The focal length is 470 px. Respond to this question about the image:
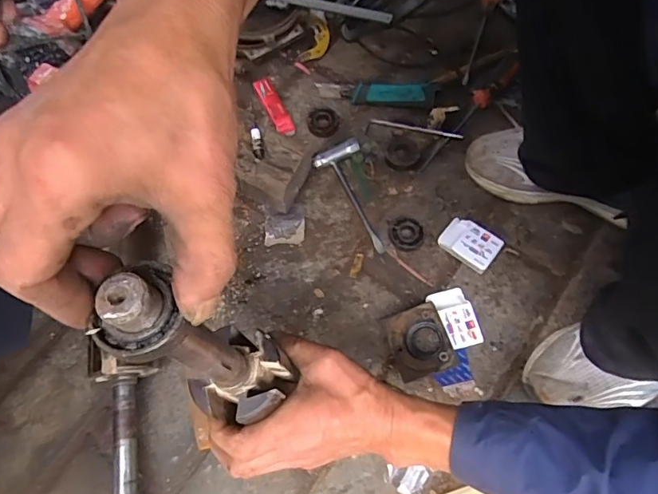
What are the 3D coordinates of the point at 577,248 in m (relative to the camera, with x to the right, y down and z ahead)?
(0.339, 0.002, 0.642)

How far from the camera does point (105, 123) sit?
16.3cm

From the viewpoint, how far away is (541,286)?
2.024 ft

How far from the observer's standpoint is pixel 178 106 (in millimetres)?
176

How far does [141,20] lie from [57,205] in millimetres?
78

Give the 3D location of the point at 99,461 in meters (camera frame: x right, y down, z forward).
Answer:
(-0.275, 0.257, 0.558)

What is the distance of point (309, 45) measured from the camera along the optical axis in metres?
0.801

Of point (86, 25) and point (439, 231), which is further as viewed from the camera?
point (86, 25)

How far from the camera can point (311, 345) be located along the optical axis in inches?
15.78

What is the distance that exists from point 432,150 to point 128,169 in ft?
1.940

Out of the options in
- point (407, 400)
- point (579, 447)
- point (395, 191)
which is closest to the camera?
point (579, 447)

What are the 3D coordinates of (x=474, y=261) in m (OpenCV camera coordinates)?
(0.191, 0.019, 0.614)

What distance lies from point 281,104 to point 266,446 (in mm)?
525

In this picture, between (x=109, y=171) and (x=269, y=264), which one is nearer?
(x=109, y=171)

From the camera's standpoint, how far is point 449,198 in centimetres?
67.3

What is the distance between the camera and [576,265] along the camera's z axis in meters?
0.633

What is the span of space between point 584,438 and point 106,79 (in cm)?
37.9

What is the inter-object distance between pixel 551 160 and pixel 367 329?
29.5cm

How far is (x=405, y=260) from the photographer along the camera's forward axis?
0.636m

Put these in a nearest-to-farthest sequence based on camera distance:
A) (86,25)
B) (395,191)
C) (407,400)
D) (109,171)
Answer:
(109,171) → (407,400) → (395,191) → (86,25)

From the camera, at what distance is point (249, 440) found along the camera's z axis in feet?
1.132

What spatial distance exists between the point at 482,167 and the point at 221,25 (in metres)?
0.525

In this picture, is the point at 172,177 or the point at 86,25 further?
the point at 86,25
